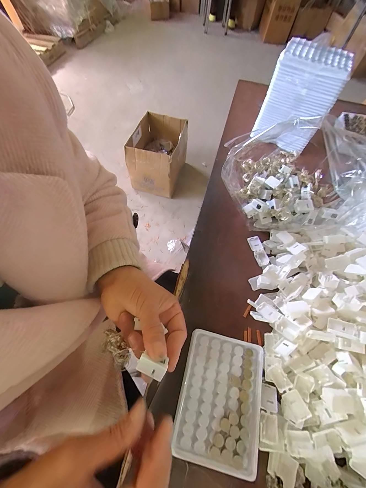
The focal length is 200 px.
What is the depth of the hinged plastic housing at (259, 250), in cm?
35.0
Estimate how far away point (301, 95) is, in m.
0.39
